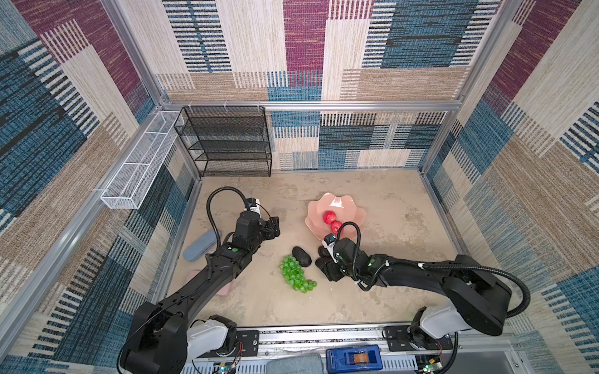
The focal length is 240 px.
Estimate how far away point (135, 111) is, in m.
0.82
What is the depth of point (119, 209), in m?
0.74
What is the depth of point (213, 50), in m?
0.81
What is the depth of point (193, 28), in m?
0.76
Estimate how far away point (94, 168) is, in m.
0.66
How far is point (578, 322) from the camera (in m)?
0.58
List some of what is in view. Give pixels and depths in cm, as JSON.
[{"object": "blue box on rail", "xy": [367, 357], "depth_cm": 67.3}, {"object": "grey pad on rail", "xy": [312, 364], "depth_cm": 68.8}, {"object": "black wire mesh shelf", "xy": [224, 141], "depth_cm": 112.3}, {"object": "white wire mesh basket", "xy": [126, 188], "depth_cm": 71.8}]
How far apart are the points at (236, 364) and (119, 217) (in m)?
0.58
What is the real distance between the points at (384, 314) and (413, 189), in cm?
62.3
